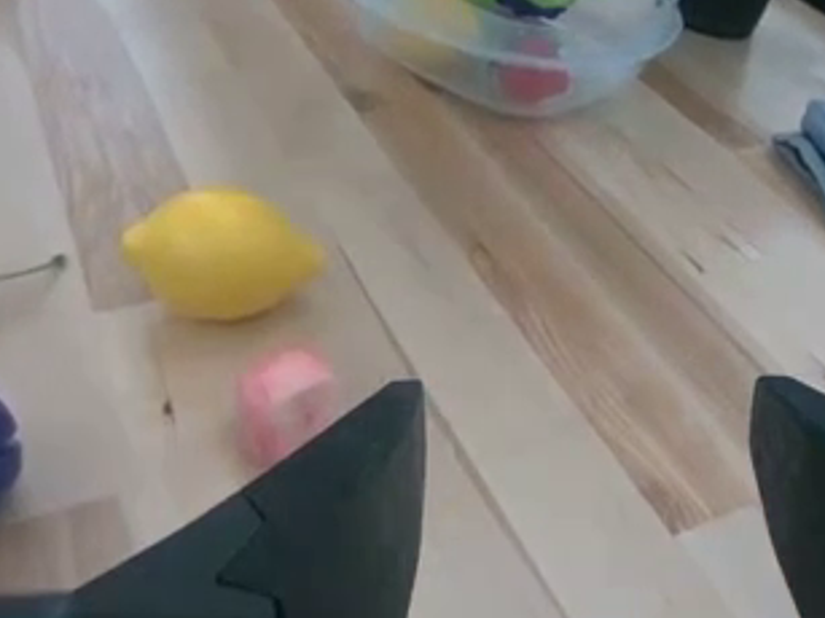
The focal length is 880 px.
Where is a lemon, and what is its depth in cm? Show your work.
Position in the image: (221, 256)
Opposite edges: (177, 194), (268, 311)
Size in pixels = sqrt((268 - 177)**2 + (311 - 194)**2) = 148 px
Physical size ~ 4.6 cm
Depth = focal length * physical size / size in pixels = 880 * 4.6 / 148 = 27.4 cm
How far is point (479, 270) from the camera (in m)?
0.337
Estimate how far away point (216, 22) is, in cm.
46.1
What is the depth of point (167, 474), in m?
0.241
